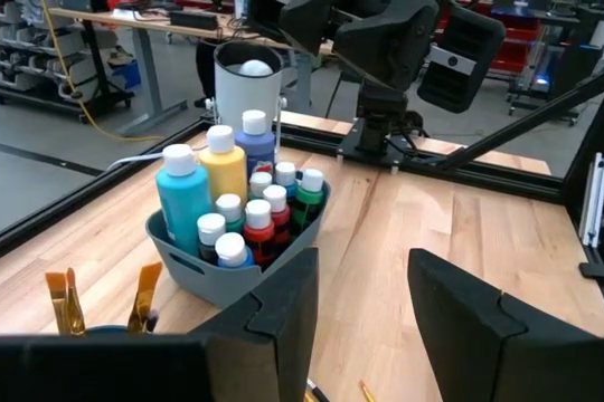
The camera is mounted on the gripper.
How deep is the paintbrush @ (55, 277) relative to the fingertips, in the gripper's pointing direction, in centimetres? 8.4 centimetres
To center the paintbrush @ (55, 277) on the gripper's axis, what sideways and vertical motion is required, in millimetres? 172 millimetres left; 56 millimetres down
